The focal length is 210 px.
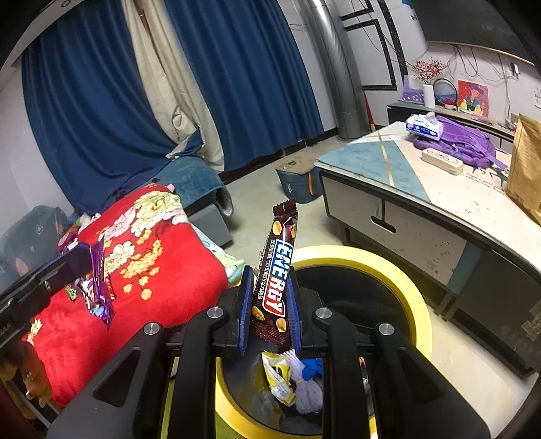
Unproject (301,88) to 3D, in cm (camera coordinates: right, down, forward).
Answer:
(32.5, -135.4, 176.5)

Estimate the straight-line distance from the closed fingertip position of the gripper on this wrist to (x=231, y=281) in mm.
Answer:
153

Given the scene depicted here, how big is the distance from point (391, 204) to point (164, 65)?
1.878m

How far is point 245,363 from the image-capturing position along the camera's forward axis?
276 mm

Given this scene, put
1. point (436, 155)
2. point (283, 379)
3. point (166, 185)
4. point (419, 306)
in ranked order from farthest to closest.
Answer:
point (166, 185) → point (436, 155) → point (283, 379) → point (419, 306)

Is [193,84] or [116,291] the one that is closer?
[116,291]

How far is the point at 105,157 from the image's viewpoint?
1.284 metres

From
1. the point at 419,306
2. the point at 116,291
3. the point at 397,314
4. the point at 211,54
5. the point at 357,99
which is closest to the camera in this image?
the point at 419,306

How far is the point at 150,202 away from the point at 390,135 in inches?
38.74

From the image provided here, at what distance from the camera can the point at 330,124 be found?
7.058ft

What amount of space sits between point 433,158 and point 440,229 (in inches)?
10.47

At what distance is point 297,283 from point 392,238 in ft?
2.066

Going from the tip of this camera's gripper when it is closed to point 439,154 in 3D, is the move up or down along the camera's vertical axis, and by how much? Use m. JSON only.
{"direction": "up", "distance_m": 0.262}

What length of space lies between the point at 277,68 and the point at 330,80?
56.4cm

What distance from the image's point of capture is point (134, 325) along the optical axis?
0.193 meters

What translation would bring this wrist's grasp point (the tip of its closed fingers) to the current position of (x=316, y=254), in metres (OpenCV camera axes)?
(0.067, 0.009, 0.161)

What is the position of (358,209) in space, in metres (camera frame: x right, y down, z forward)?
(0.318, -0.045, 0.685)

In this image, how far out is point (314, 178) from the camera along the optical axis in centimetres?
124.0

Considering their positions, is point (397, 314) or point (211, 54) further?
point (211, 54)

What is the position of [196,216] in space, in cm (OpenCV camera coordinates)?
(-37.8, -3.0, 103.4)

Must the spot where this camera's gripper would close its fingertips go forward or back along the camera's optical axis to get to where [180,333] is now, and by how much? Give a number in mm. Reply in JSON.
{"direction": "back", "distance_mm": 61}

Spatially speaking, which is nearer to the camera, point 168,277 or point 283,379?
point 168,277

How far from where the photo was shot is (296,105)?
1.878 m

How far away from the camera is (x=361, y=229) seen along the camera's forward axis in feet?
2.411

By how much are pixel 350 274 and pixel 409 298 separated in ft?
0.324

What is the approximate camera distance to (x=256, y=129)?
184.7cm

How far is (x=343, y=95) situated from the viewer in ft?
5.690
